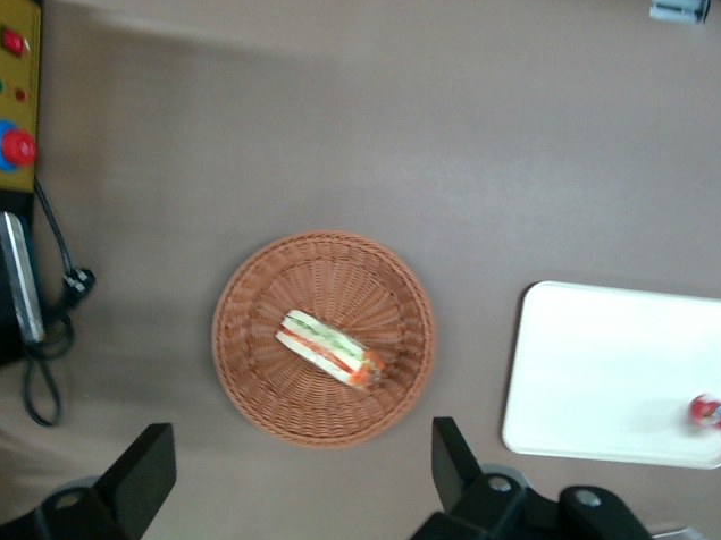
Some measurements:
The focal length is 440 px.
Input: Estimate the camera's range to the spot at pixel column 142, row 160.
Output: 0.60 metres.
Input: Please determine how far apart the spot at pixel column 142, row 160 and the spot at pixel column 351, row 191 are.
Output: 0.29 metres.
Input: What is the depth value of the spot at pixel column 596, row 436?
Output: 0.67 metres.
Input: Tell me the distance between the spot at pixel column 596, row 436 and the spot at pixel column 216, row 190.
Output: 0.68 metres.
